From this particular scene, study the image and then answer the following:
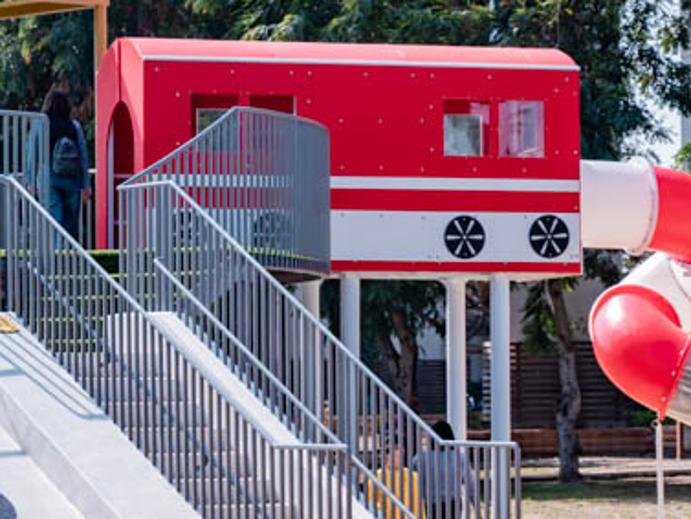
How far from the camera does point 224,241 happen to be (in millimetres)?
15740

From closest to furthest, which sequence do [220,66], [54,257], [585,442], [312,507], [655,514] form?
[312,507] → [54,257] → [220,66] → [655,514] → [585,442]

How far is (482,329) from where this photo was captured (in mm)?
49748

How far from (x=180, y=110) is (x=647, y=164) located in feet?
18.4

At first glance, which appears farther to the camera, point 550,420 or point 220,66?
point 550,420

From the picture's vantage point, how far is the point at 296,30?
3840cm

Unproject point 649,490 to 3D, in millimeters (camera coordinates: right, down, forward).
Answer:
(5404, 4111, 38160)

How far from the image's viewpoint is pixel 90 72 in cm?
3961

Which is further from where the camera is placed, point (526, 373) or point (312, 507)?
point (526, 373)

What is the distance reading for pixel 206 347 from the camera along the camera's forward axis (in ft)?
51.5

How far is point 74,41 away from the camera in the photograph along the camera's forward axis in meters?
38.9

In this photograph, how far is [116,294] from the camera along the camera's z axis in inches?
619

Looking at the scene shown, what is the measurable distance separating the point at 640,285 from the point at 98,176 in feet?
21.1

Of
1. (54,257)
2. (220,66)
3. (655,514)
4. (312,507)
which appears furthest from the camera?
(655,514)

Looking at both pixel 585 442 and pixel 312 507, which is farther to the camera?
pixel 585 442

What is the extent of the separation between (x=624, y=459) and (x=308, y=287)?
3001 centimetres

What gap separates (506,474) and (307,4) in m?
26.7

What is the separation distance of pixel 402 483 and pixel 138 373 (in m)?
2.10

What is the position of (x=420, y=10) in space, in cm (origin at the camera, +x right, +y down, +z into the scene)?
(133, -443, 3831)

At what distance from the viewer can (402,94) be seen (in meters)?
23.9

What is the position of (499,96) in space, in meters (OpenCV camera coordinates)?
(1.74, -1.85, 24.44)

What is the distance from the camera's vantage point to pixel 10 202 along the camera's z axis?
17265 mm

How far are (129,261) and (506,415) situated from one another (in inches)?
353
